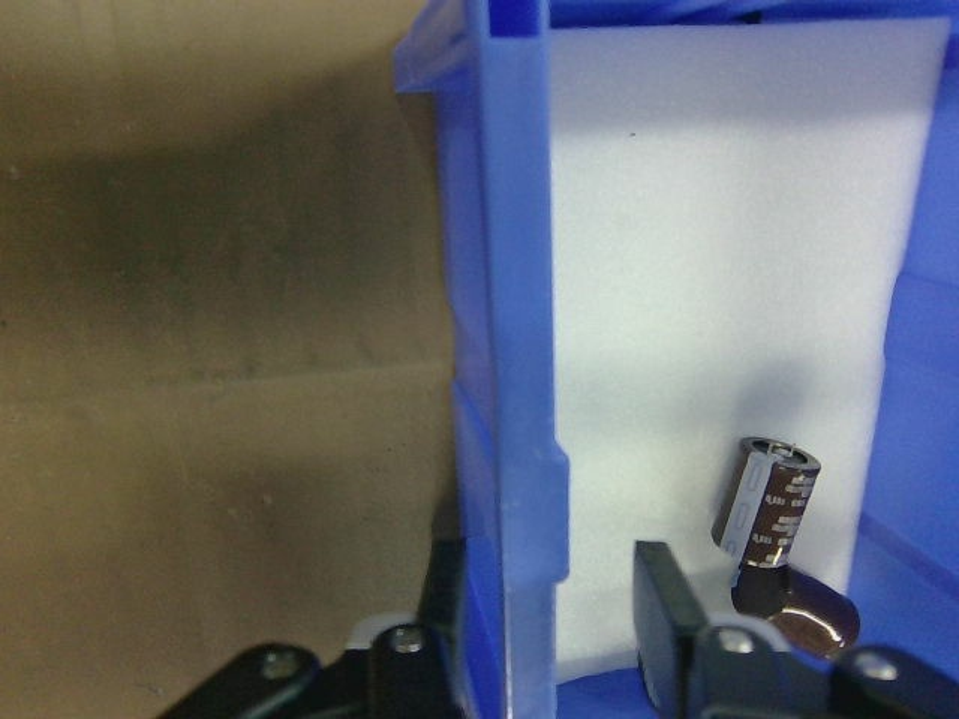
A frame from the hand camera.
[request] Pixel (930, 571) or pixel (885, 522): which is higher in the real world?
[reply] pixel (930, 571)
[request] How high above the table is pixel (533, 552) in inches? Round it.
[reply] about 5 in
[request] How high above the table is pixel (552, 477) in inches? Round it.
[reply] about 5 in
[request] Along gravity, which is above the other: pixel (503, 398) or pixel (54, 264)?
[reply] pixel (503, 398)
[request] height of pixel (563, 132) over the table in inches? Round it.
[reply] about 0 in
